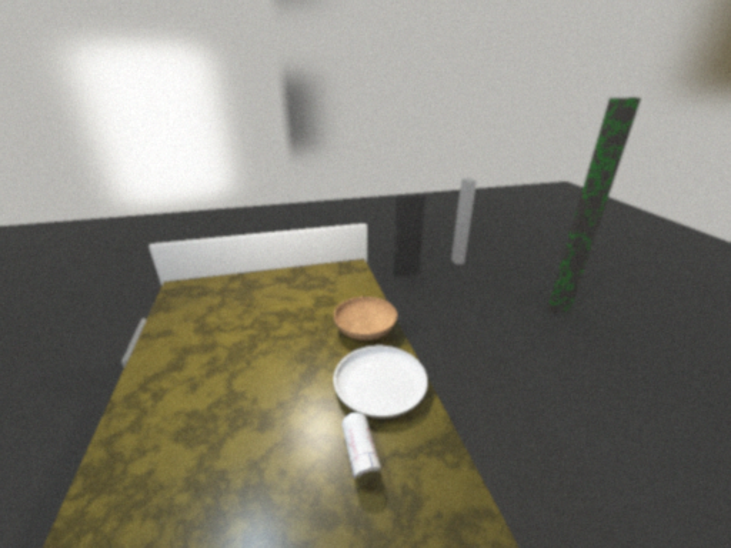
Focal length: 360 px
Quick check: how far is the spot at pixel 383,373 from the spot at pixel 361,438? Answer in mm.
241

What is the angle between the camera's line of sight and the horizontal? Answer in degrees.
30

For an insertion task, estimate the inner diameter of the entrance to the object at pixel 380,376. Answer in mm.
224

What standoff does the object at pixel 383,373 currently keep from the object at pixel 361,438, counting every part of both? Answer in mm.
11

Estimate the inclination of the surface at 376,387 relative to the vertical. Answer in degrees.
90

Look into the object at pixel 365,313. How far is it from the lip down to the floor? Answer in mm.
58

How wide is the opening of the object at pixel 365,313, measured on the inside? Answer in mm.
183

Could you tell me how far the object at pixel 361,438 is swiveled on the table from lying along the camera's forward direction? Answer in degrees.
14

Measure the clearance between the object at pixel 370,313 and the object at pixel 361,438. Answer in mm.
250

